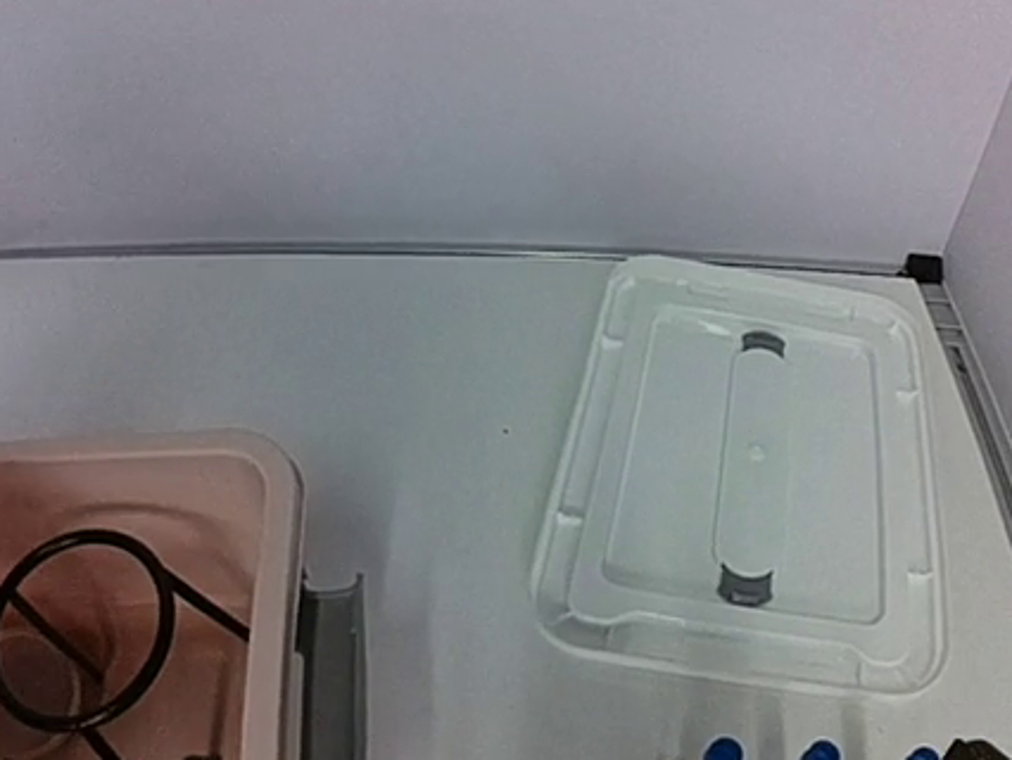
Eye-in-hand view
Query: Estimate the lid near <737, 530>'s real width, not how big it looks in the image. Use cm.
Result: 21.8 cm
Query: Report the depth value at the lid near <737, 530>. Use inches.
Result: 17.1 in
